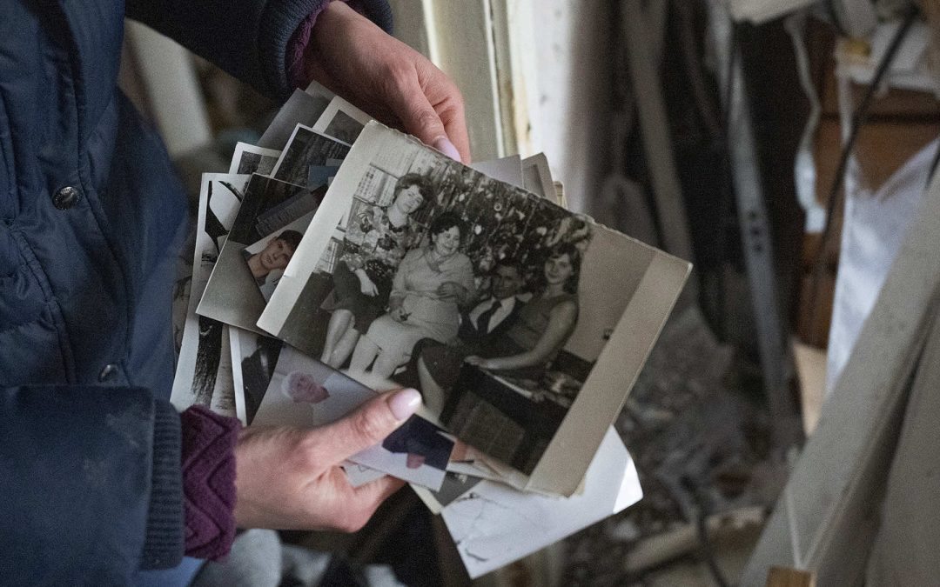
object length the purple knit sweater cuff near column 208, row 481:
8.0 centimeters
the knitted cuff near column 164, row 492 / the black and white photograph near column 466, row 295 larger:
the black and white photograph
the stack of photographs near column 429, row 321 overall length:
29.3 centimeters
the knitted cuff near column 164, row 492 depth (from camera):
58.0 centimeters
